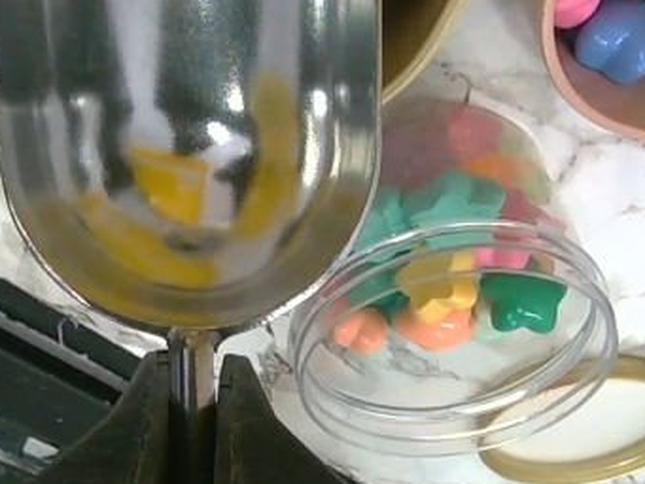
What's the distance between the point at (86,348) and the point at (261,2)? (in centimetres)
Answer:
21.2
Work out how far the point at (261,2) is from the camera's viewpoint. (in centimetres)
Answer:
10.4
Find the depth of the point at (86,348). (in centimetres)
Answer:
28.4
What's the depth of the point at (140,235) in this frame? (in centimetres)
Answer:
11.1
